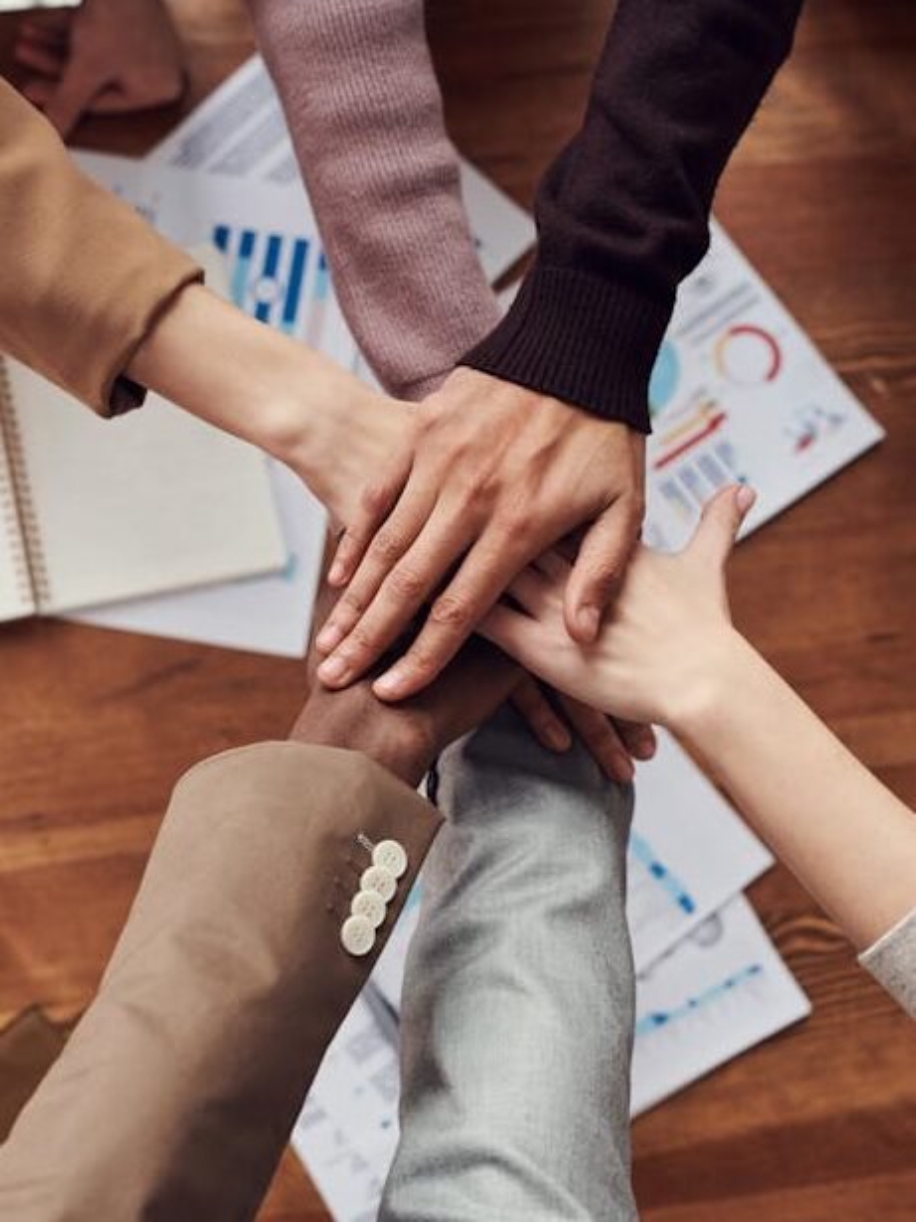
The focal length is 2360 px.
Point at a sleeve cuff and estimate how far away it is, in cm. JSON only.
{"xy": [579, 342], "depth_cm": 131.1}
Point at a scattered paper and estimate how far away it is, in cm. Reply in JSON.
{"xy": [271, 159], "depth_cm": 160.9}
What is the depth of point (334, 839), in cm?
119.7
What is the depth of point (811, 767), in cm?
127.8
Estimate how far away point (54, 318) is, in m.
1.28
